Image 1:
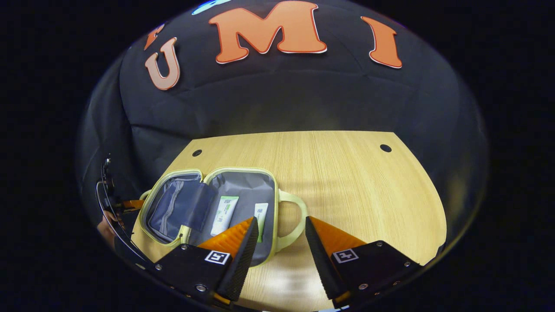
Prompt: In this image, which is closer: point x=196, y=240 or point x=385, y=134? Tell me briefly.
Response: Closer: point x=196, y=240

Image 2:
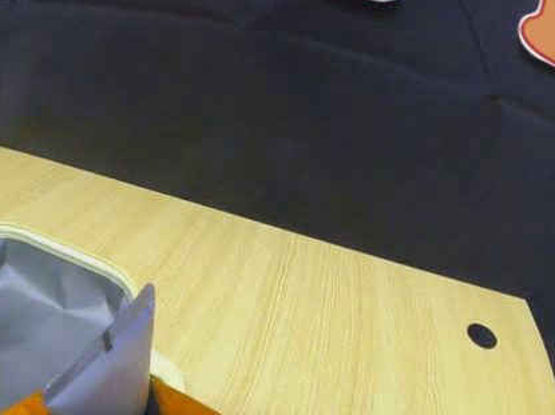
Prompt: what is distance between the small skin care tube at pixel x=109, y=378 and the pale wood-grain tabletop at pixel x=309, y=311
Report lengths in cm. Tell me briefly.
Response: Roughly 39.5 cm.

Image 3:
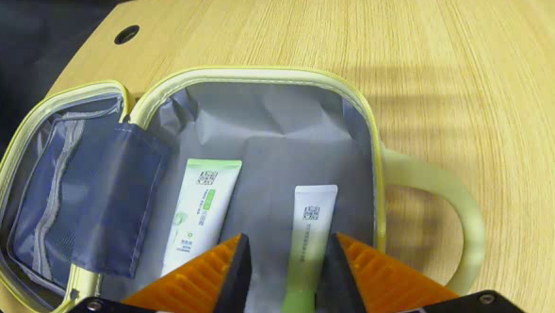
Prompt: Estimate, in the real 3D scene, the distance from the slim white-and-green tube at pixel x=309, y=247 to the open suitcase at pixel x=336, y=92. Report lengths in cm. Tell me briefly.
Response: Roughly 13.0 cm.

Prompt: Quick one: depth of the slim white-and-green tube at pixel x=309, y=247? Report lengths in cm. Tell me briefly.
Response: Looks like 21.1 cm.

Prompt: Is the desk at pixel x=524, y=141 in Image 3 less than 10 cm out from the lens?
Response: No

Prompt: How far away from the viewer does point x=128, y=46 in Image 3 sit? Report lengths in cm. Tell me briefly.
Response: Maybe 41.2 cm.

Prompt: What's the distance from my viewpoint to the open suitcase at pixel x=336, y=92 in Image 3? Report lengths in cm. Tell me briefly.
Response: 21.5 cm.

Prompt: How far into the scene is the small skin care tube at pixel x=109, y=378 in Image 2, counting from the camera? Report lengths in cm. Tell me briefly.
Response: I'd estimate 9.5 cm.

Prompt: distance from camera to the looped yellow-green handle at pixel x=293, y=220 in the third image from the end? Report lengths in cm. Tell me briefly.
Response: About 30.2 cm from the camera.

